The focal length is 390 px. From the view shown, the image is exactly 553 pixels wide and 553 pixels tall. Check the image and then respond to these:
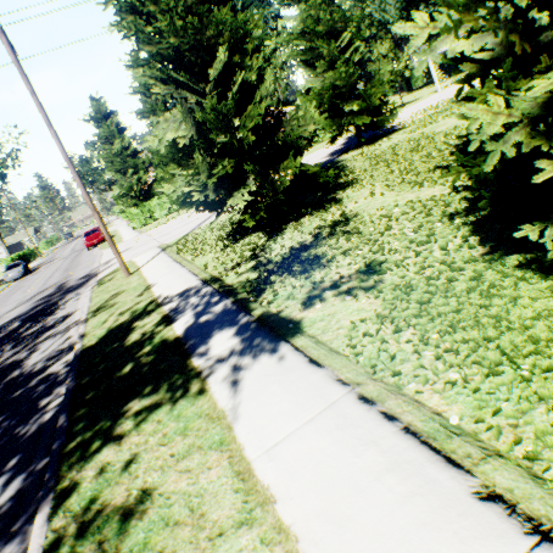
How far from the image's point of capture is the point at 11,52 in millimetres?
11161

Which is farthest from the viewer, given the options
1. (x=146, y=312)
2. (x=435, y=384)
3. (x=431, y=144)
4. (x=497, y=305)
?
(x=431, y=144)

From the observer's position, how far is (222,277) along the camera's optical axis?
9.51 meters

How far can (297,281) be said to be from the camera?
23.4 ft

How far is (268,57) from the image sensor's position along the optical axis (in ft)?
36.0

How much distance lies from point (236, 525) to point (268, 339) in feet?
8.67

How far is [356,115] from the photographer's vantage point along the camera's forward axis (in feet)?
66.9

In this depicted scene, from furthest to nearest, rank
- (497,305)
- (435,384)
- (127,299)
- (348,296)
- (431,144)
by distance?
(431,144) → (127,299) → (348,296) → (497,305) → (435,384)

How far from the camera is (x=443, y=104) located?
25.2 metres

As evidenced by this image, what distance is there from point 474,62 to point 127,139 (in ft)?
109

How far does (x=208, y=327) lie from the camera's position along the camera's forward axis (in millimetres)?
6780

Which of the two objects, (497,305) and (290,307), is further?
(290,307)

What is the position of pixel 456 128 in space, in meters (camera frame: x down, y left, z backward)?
(-5.60, -6.66, -14.71)

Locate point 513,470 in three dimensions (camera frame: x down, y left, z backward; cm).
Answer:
(121, -148, -277)

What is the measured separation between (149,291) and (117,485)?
23.4 feet

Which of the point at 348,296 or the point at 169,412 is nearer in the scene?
the point at 169,412

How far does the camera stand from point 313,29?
18.6 metres

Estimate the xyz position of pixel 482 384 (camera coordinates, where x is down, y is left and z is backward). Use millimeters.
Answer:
(888, -1731, -3605)

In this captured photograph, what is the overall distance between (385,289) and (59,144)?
1190 centimetres

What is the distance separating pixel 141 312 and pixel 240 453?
6128mm

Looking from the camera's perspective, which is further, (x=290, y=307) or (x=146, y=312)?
(x=146, y=312)

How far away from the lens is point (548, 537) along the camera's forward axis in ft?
7.82

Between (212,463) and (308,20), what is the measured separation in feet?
69.4
